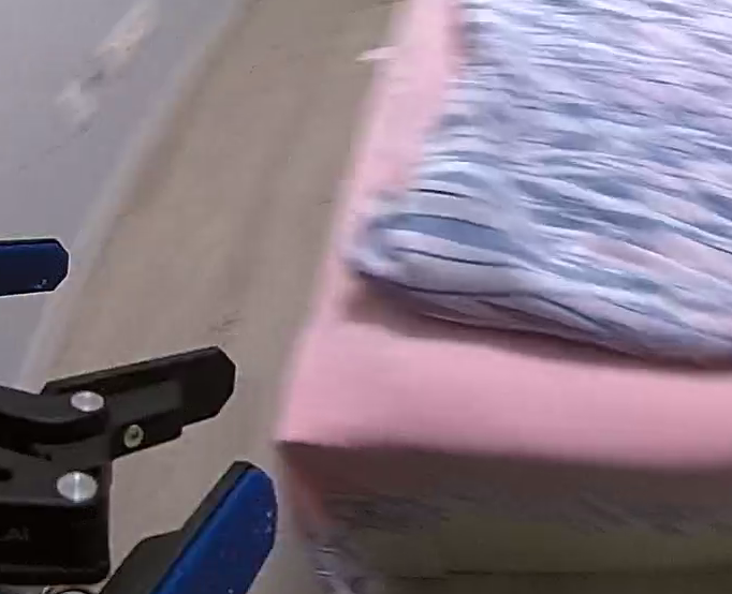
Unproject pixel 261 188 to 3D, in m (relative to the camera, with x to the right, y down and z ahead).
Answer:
(-0.238, -0.236, 1.440)

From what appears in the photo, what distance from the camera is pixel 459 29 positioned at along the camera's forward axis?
0.756m

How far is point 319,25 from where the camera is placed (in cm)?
185.4

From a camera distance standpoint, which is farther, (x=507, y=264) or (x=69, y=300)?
(x=69, y=300)

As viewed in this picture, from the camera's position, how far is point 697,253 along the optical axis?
0.508 meters

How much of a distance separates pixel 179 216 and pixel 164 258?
0.123 m

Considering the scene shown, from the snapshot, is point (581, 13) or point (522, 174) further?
point (581, 13)

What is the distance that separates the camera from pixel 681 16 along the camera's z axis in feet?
2.469

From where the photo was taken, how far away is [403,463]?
49.7 cm

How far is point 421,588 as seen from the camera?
0.865 meters

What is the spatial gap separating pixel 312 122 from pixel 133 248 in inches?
20.21

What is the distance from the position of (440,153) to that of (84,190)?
1084 millimetres

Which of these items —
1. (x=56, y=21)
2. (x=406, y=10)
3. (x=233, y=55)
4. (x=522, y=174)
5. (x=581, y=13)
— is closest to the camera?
(x=522, y=174)

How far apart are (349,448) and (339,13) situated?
1690mm

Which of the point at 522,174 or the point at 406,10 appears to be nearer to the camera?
the point at 522,174

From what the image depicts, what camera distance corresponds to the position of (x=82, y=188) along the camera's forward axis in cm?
138.2

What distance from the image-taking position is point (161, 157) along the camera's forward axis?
160.5 centimetres

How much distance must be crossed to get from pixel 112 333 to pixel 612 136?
1047 mm

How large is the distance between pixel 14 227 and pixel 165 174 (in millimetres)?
470

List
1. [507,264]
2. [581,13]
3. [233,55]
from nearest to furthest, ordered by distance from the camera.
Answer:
[507,264]
[581,13]
[233,55]

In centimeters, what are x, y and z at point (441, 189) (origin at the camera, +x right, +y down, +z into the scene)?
(6.3, -9.2, 55.5)

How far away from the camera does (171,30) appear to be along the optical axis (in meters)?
1.704

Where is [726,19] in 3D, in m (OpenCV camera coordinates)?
(0.469, -0.386, 0.738)
